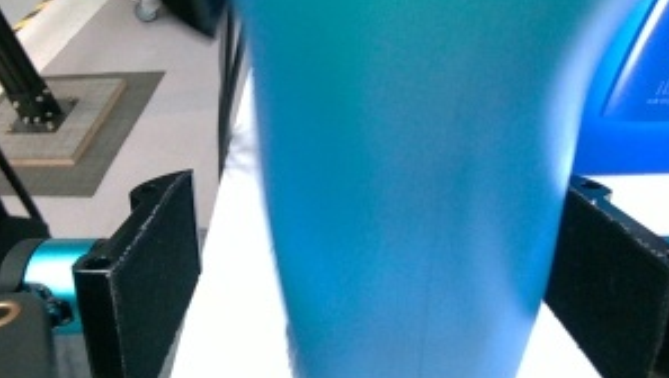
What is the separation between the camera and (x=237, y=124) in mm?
382

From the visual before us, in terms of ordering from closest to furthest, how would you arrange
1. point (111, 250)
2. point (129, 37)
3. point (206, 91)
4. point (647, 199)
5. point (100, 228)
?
point (111, 250)
point (647, 199)
point (100, 228)
point (206, 91)
point (129, 37)

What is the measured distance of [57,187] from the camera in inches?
50.98

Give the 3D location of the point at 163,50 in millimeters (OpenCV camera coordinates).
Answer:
(-643, -520, 1783)

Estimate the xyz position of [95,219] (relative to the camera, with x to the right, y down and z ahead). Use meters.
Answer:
(-0.603, 0.076, 1.206)

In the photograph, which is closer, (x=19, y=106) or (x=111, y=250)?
(x=111, y=250)

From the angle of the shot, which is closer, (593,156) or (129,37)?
(593,156)

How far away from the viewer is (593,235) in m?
0.083

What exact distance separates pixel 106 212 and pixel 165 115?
0.406 metres

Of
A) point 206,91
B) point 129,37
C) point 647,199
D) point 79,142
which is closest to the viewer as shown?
point 647,199

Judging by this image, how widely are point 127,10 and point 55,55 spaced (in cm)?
39.2

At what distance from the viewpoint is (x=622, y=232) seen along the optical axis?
0.251ft

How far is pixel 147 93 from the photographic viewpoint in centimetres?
159.1

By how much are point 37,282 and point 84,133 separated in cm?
153.9

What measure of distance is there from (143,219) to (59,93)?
178.0 cm

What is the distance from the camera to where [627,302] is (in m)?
0.076

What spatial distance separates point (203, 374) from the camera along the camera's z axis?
0.244 m

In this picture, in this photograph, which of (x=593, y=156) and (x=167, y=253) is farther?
(x=593, y=156)

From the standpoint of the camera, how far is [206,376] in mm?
243

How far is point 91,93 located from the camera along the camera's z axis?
156.8cm

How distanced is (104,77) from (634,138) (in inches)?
66.95

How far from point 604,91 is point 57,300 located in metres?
0.280

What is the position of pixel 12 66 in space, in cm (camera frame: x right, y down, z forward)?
(-94.8, -36.1, 137.2)
